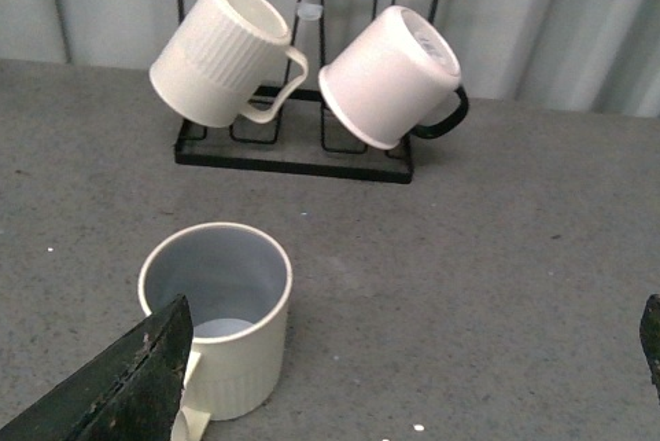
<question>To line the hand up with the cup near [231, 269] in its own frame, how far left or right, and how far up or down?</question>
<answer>In the end effector's frame, pointing the fingers straight at the cup near [231, 269] calls for a shift of 9.2 centimetres to the left and 15.0 centimetres down.</answer>
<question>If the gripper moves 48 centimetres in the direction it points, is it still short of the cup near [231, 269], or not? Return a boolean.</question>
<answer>false</answer>
